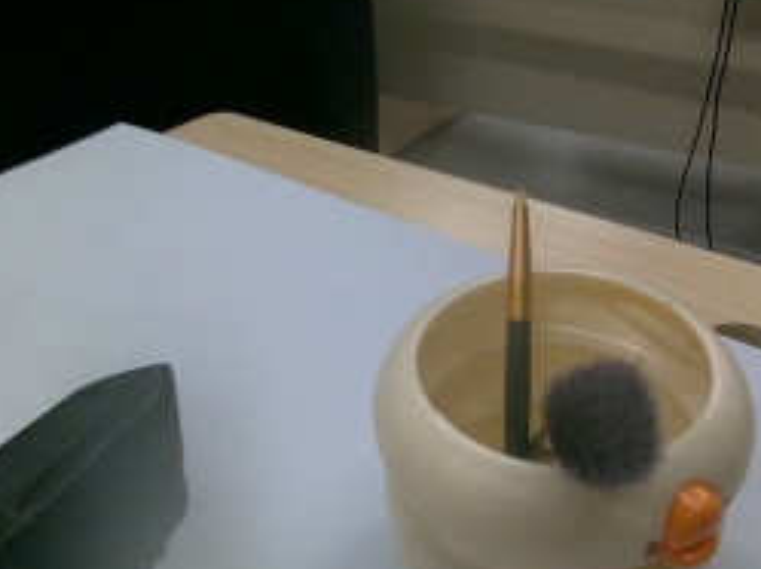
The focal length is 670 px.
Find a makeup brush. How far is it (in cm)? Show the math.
Pixel: (600, 435)
Endpoints: (595, 362), (595, 481)
Size in pixels = 481 − 362 = 119 px
Real size ≈ 2.3 cm
Distance from the camera = focal length × real size ÷ size in pixels = 670 × 2.3 ÷ 119 = 12.9 cm
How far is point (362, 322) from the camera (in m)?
0.354
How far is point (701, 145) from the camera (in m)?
1.392
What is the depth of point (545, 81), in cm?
150.1
